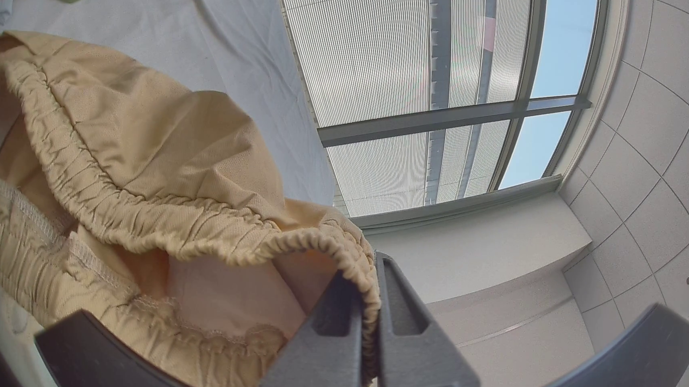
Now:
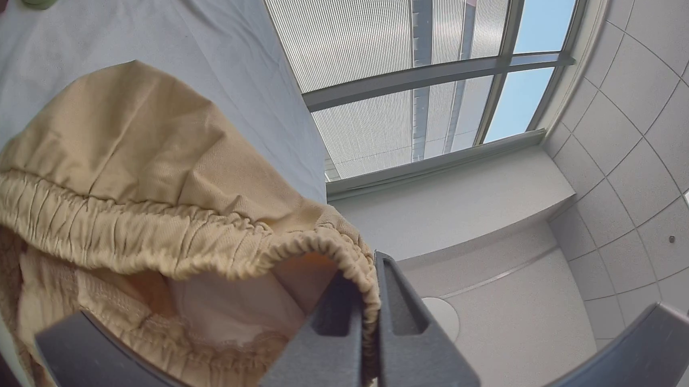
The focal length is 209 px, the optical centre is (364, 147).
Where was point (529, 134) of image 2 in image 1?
[545, 180]
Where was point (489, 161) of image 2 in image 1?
[504, 208]
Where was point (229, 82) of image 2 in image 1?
[245, 109]
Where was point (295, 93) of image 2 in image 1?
[310, 127]
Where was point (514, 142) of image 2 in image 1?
[530, 188]
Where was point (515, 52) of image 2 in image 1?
[532, 97]
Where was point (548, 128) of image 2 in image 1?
[565, 174]
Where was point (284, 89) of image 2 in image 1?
[300, 122]
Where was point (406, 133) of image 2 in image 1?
[420, 175]
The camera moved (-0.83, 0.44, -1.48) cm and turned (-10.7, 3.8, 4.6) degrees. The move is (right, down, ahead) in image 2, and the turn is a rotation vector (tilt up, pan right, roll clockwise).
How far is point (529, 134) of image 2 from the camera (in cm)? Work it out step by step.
Match in image 1: (545, 180)
Lens distortion: too large to triangulate
Depth ≈ 211.2 cm
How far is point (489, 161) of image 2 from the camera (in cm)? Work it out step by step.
Match in image 1: (504, 208)
Lens distortion: too large to triangulate
Depth ≈ 216.3 cm
